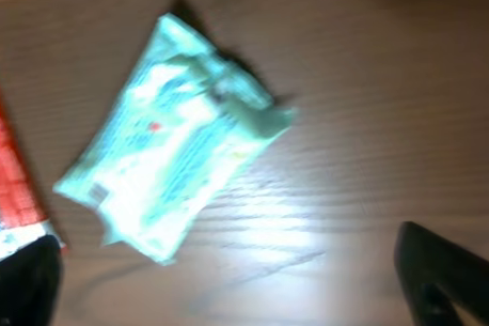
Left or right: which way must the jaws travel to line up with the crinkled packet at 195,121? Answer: left
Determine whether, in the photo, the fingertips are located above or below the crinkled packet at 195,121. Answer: below
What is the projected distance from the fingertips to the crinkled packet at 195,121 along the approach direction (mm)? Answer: 105
